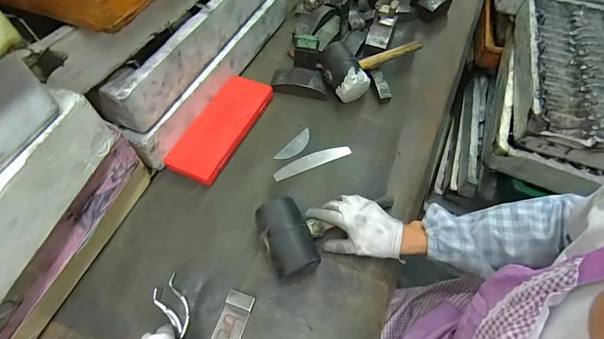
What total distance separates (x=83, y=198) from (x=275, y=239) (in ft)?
0.83

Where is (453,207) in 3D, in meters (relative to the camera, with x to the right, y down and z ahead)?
(0.567, 0.142, 1.204)

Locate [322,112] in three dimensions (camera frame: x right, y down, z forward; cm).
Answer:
(4.4, -12.3, 69.4)

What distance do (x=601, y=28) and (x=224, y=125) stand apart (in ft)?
3.53

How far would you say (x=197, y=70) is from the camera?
591mm

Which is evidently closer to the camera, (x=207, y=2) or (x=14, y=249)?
(x=14, y=249)

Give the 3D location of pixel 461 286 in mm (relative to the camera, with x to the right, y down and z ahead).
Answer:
(275, 202, 553)

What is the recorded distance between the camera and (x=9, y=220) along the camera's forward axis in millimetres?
301

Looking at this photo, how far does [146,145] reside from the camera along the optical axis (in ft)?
1.76

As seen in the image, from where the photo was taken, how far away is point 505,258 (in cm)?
43.3

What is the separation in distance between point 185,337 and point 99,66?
0.39m

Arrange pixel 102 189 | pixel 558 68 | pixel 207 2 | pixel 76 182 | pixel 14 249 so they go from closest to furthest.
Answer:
pixel 14 249, pixel 76 182, pixel 102 189, pixel 207 2, pixel 558 68

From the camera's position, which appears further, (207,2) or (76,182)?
(207,2)

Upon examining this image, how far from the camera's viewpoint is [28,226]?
1.058ft

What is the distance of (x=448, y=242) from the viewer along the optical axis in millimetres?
442

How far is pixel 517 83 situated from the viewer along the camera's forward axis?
848 mm

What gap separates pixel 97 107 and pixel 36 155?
0.681 ft

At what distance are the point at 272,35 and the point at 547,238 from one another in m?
0.71

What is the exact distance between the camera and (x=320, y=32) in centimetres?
79.0

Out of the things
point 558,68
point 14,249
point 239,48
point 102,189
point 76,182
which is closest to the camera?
point 14,249

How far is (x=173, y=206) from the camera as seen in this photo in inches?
22.05

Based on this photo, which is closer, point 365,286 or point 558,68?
point 365,286

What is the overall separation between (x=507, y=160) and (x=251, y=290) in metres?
0.67
